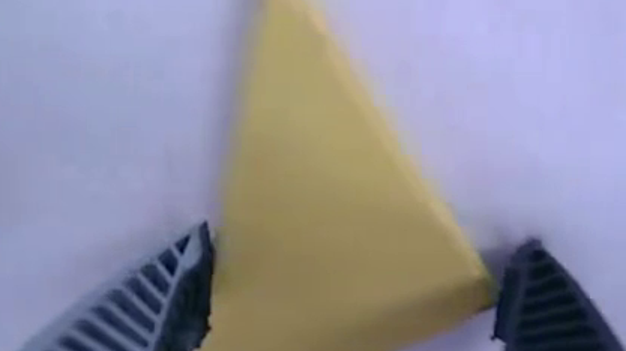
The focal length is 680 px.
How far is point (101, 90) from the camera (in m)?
0.124
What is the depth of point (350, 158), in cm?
11.7
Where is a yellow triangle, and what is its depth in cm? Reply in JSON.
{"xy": [346, 264], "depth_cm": 12.1}
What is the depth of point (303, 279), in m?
0.124
